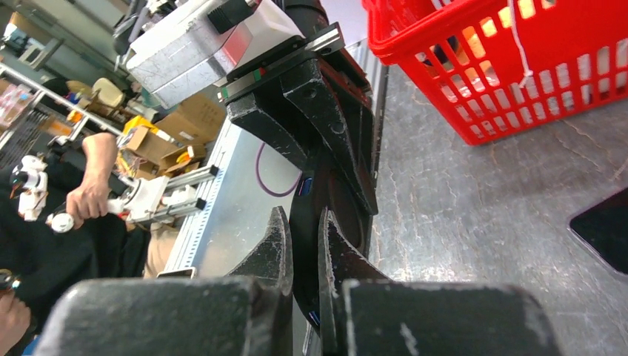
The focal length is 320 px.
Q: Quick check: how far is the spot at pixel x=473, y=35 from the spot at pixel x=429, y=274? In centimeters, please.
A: 29.1 cm
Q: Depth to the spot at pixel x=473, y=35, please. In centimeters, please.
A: 34.7 cm
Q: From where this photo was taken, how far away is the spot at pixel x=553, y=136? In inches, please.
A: 15.8 in
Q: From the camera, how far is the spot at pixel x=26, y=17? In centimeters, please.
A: 347.9 cm
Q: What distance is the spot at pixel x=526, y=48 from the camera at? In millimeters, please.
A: 310 mm
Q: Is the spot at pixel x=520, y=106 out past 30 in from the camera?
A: no
